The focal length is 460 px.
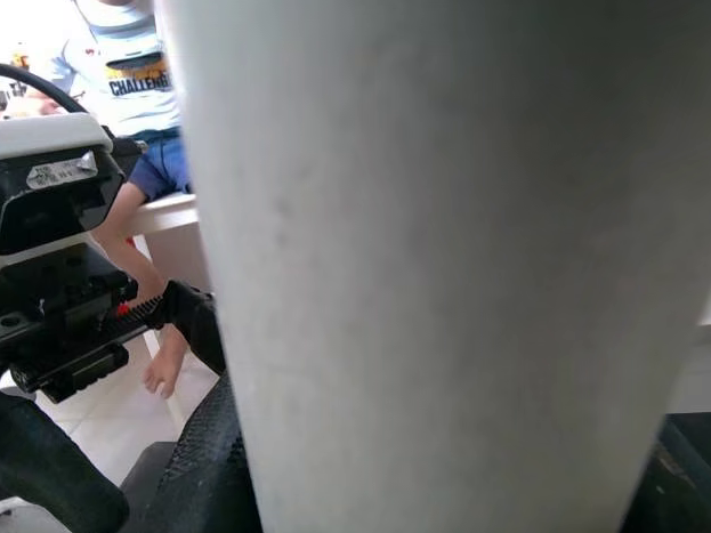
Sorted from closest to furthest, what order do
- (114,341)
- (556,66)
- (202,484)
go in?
(556,66) → (202,484) → (114,341)

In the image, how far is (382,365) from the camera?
0.052 m

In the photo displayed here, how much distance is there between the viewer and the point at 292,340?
2.14 inches

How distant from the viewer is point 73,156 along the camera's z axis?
0.147 meters

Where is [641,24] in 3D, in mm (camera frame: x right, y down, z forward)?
(24, -20, 39)

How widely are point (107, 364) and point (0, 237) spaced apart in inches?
2.60

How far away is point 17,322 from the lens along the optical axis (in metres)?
0.162

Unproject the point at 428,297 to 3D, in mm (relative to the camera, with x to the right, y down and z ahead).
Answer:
(8, 3, 49)

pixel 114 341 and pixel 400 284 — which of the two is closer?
pixel 400 284

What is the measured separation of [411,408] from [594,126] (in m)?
0.035

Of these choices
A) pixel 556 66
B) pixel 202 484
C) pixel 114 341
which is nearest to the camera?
pixel 556 66

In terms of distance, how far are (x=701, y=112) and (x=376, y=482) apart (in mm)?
53

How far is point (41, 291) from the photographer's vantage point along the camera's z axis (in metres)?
0.167

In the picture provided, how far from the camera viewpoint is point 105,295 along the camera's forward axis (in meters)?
0.179

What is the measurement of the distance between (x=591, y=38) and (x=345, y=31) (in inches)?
0.84

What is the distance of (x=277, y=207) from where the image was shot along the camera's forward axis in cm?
4.9

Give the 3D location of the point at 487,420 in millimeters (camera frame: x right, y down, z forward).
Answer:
(15, 18, 53)

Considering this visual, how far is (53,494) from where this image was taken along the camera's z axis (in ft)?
0.500

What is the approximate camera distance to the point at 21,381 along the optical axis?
16.7 cm

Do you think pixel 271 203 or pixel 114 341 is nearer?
pixel 271 203

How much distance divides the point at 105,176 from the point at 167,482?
12.3 centimetres

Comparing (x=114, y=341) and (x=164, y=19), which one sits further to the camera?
(x=114, y=341)

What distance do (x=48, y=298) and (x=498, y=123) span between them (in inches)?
7.01
